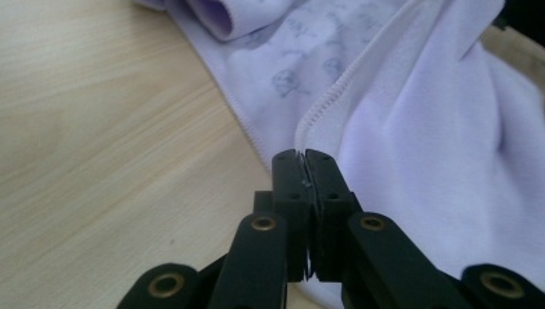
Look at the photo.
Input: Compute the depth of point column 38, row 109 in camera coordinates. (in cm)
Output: Measured from the camera, point column 38, row 109 is 15.4 cm away.
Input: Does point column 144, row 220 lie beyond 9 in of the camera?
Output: No
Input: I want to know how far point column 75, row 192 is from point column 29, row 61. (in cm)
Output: A straight line from point column 75, row 192 to point column 29, row 61 would be 8.9 cm long.
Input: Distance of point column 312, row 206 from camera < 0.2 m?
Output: Yes
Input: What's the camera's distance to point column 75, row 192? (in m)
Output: Relative to the camera, point column 75, row 192 sits at a depth of 0.136 m.
